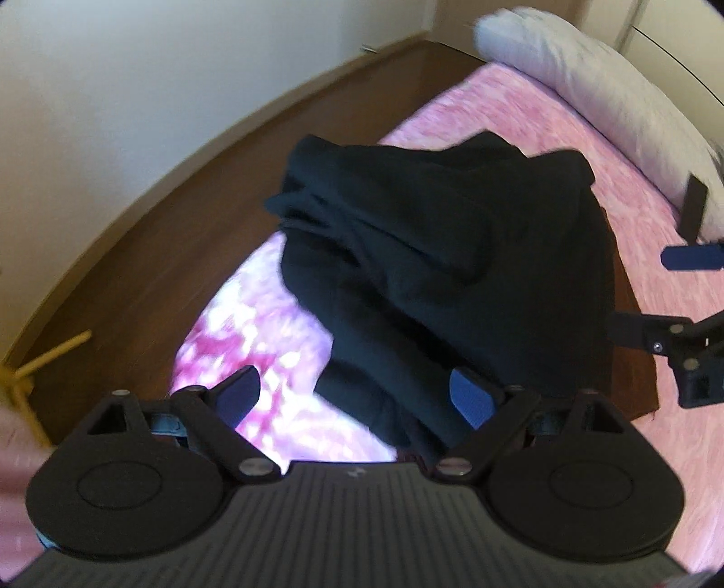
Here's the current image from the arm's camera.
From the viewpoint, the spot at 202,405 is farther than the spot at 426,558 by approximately 47 millimeters.
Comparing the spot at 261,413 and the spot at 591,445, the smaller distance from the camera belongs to the spot at 591,445.
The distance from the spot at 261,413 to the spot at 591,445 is 197 millimeters.
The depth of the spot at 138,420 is 72 millimeters.
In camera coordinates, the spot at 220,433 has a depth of 73 millimeters.
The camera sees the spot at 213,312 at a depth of 234 millimeters.
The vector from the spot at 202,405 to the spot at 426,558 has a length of 74 millimeters.
